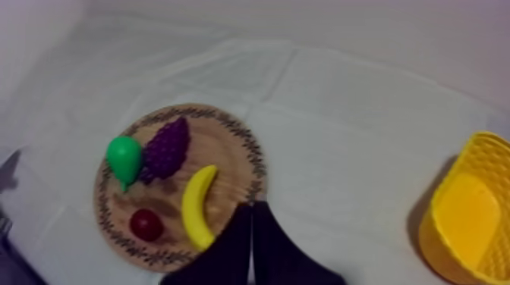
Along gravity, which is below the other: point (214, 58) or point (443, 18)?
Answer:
point (214, 58)
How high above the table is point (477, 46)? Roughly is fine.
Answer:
0.11 m
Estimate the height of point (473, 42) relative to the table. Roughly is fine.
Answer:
0.11 m
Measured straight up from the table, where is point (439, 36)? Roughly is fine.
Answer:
0.10 m
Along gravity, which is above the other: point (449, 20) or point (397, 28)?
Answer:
point (449, 20)
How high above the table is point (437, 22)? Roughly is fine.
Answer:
0.12 m
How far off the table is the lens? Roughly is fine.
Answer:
0.43 m
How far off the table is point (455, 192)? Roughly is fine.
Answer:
0.00 m
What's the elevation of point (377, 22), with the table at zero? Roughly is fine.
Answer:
0.08 m
